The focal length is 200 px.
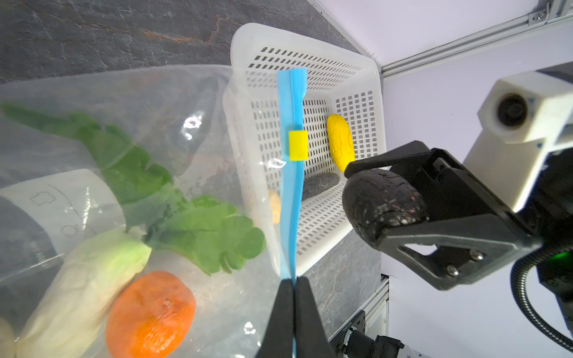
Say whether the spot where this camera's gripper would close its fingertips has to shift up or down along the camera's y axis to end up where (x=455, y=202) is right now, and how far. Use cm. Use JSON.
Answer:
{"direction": "up", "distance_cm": 3.1}

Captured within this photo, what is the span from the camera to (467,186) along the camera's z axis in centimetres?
15.6

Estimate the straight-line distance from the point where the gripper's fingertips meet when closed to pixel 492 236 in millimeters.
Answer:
131

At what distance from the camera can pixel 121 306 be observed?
0.501ft

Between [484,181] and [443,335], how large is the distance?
0.785 metres

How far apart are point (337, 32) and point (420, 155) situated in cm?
44.3

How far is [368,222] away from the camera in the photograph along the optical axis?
0.142 m

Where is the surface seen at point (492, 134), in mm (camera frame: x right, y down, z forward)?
(155, -30, 153)

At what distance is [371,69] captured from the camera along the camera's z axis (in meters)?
0.400

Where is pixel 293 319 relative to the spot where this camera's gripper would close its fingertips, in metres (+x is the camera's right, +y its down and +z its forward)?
(0.002, -0.004, -0.023)

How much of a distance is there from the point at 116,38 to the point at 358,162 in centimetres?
26.6

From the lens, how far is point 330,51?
28.9 cm

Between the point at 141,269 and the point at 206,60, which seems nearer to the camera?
the point at 141,269

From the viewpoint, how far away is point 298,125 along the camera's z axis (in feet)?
0.298

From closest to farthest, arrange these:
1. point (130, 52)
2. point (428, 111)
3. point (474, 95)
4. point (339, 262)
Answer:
point (130, 52) → point (339, 262) → point (474, 95) → point (428, 111)

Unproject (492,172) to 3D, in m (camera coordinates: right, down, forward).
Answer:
(0.159, -0.003, 0.158)

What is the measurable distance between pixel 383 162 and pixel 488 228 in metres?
0.081

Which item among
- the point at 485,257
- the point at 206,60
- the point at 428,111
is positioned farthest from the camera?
the point at 428,111

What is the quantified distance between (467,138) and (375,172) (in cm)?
65.2

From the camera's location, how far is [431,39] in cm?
59.4

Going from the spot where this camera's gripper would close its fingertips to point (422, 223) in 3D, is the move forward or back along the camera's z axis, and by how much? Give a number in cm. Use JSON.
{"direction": "forward", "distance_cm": 4.2}

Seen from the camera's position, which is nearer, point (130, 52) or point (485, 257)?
point (485, 257)

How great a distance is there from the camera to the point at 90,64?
0.190 metres

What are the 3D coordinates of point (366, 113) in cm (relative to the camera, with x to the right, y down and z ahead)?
(16.5, -12.7, 43.5)

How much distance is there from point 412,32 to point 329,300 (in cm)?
70.7

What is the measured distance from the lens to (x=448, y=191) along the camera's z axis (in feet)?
0.559
